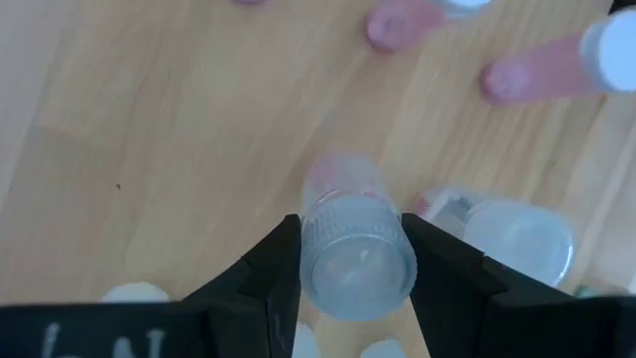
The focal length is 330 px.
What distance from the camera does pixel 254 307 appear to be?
56 millimetres

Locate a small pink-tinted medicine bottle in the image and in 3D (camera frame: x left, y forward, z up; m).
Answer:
[353, 240], at (-0.009, 0.084, -0.015)

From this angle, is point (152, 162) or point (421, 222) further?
point (152, 162)

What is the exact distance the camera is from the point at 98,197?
0.586 ft

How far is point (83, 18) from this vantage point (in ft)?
0.554

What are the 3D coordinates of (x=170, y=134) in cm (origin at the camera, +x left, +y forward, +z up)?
(6.4, 14.4, 1.9)

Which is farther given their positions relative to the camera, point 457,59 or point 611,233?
point 611,233

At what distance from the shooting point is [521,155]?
181mm

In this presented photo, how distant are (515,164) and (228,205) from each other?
15.3 cm

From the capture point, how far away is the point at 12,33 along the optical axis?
0.537 feet

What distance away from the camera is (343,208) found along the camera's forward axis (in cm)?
9.2

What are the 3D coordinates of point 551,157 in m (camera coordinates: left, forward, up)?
(-0.167, 0.236, 0.015)

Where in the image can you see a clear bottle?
(509, 238)

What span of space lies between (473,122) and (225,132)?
0.410 feet

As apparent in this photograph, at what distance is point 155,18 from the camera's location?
176mm

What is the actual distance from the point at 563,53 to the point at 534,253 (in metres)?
0.076

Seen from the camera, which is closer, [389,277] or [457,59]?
[389,277]

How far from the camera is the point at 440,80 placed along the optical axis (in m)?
0.167

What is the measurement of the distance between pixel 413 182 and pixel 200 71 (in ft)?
0.372
